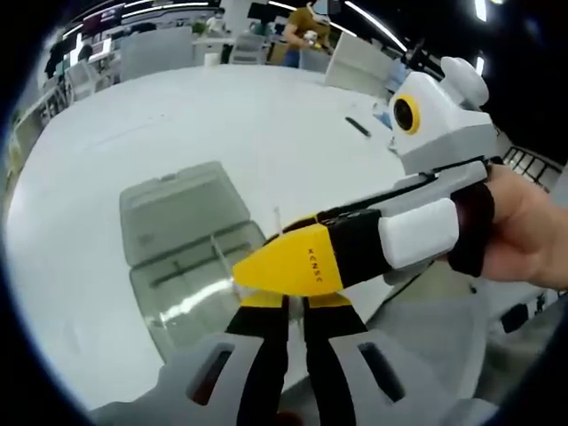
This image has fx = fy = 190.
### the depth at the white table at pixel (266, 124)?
0.44 meters

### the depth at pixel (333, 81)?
0.91 meters

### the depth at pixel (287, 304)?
0.09 meters

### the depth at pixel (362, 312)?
0.23 meters

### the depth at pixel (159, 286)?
0.17 meters

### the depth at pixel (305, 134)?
0.46 meters

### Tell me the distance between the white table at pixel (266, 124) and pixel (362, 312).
0.45 meters

